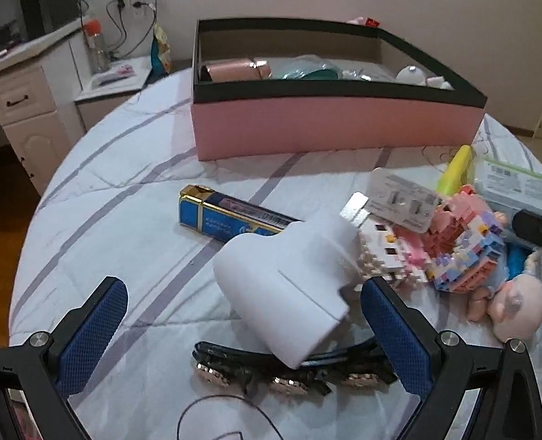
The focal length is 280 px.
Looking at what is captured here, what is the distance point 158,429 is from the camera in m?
0.085

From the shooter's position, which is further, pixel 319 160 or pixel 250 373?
pixel 319 160

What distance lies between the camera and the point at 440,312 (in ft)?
0.419

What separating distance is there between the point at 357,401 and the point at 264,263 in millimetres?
76

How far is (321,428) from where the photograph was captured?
9.2 centimetres

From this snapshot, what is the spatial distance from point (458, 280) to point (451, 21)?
1.916 meters

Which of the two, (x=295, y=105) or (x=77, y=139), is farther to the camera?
(x=77, y=139)

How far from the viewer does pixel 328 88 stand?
0.174 m

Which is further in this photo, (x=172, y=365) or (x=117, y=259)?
(x=117, y=259)

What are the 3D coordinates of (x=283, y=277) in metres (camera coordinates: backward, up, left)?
(-0.092, -0.019, -0.004)

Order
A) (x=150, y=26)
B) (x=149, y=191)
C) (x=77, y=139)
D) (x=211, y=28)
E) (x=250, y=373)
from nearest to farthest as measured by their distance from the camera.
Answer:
1. (x=250, y=373)
2. (x=149, y=191)
3. (x=211, y=28)
4. (x=77, y=139)
5. (x=150, y=26)

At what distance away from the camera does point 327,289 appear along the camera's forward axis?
0.089 m

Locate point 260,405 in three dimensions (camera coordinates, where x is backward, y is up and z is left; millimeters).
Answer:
(-98, -77, 2)

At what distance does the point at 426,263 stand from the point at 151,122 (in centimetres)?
23.6

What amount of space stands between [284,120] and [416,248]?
4.68 inches

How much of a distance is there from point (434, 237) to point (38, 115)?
1.133m

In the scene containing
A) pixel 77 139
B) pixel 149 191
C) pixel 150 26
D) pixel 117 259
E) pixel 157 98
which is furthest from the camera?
pixel 150 26

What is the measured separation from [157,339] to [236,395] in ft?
0.141

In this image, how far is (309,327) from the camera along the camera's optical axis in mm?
81

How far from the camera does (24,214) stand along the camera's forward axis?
38.66 inches

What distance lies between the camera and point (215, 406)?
3.76 inches

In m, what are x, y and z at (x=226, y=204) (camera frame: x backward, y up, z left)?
(-0.146, 0.008, 0.023)

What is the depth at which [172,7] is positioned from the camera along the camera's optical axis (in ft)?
3.111
